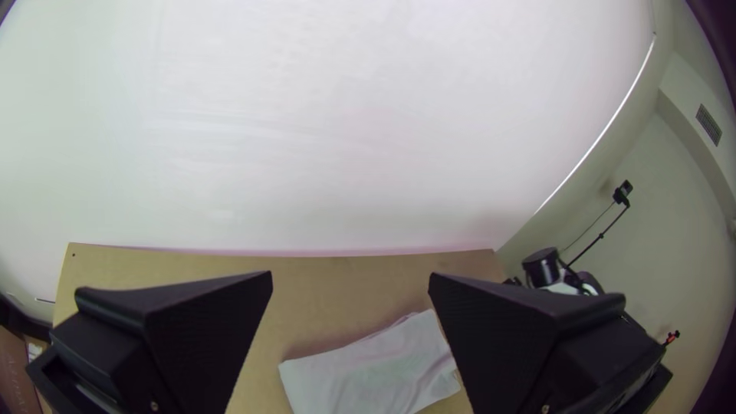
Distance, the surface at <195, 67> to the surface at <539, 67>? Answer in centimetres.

55.5 centimetres.

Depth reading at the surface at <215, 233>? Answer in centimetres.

42.4 centimetres.

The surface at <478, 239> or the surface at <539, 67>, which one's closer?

The surface at <539, 67>.

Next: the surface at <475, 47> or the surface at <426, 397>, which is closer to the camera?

The surface at <475, 47>.

